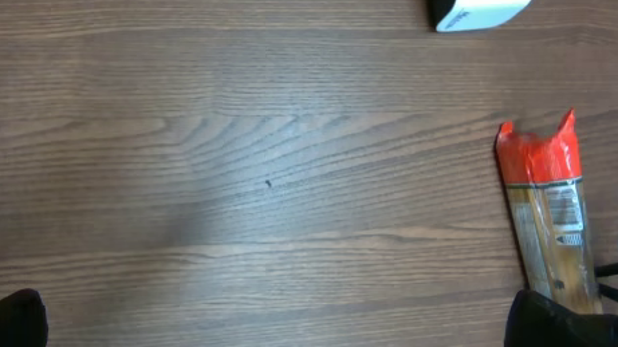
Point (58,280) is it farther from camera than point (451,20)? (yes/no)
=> no
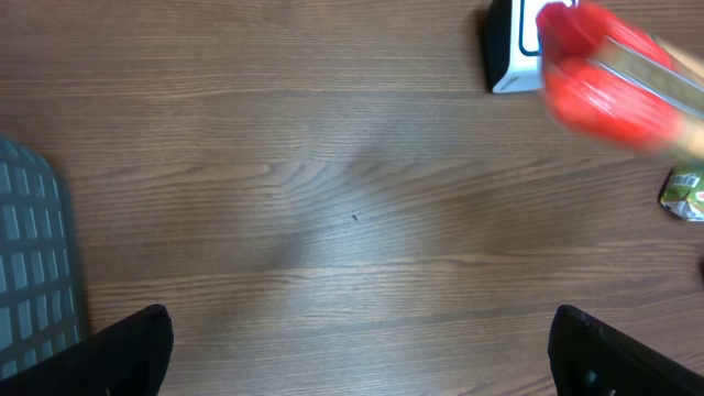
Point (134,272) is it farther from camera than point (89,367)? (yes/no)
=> yes
